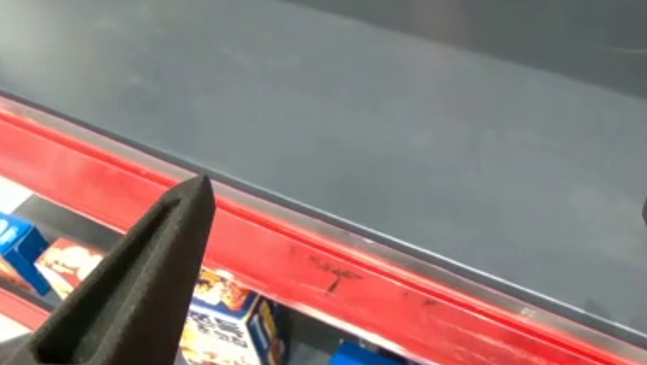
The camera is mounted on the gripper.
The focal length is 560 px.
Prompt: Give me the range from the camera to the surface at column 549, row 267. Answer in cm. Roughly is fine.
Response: 23

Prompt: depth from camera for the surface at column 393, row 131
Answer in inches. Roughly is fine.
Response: 11

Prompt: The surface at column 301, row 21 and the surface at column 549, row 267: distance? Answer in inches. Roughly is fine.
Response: 8

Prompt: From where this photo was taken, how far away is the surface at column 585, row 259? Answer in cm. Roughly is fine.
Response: 23

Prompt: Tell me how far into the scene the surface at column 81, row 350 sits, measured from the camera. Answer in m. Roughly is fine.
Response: 0.08

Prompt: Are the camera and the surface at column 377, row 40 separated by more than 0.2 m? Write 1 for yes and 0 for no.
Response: 1

